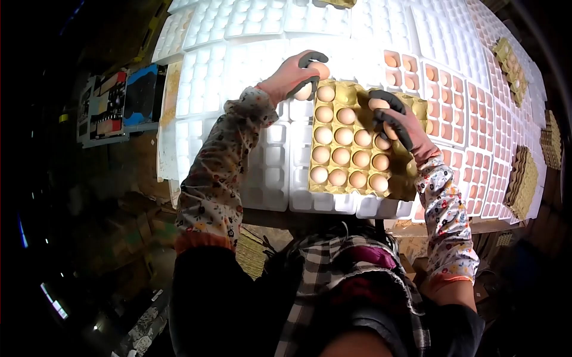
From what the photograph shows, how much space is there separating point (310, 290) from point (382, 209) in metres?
0.358

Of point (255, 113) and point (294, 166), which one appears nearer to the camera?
point (255, 113)

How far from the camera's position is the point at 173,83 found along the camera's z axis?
49.7 centimetres

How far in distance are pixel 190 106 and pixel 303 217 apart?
20.93 inches

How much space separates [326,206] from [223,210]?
0.330 m

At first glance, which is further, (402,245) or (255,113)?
(402,245)

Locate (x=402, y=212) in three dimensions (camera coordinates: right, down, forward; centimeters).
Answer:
(32.6, 9.9, 50.5)

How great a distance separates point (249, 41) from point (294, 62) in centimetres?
26.3

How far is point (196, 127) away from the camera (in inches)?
18.33

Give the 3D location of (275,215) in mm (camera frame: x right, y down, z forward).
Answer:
(-92, 132, 687)

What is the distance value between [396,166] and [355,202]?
0.492ft

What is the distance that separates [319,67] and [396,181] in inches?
12.62

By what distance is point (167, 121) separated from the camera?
0.530 meters

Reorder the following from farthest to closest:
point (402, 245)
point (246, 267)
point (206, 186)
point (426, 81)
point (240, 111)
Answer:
point (402, 245)
point (246, 267)
point (426, 81)
point (240, 111)
point (206, 186)

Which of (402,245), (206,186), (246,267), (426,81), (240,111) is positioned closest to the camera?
(206,186)

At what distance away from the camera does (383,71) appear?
38.2cm

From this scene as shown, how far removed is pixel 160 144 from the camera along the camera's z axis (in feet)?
1.834

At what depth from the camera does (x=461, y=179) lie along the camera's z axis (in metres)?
0.423

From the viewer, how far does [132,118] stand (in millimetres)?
591

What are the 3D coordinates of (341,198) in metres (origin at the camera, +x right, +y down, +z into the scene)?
(0.131, 0.052, 0.552)

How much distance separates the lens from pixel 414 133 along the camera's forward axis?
26.2cm

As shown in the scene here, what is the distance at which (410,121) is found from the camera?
26.0 cm
